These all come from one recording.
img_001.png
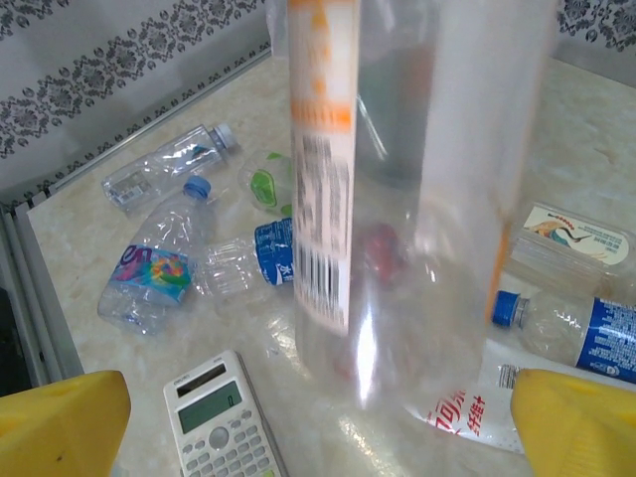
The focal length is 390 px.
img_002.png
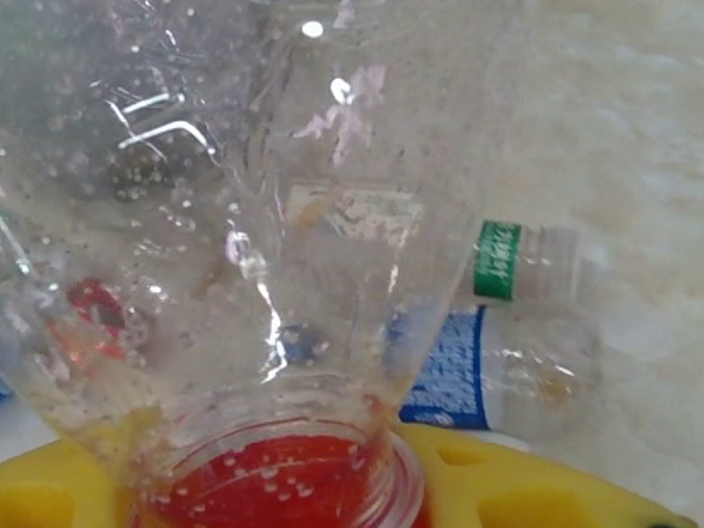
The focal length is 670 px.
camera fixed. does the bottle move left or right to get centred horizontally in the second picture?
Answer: Left
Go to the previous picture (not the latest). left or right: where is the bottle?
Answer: Left
